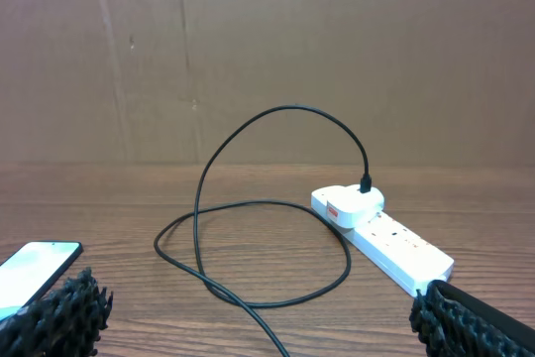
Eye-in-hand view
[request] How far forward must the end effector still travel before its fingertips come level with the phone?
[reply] about 20.2 centimeters
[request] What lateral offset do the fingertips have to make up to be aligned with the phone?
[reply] left 27.0 centimeters
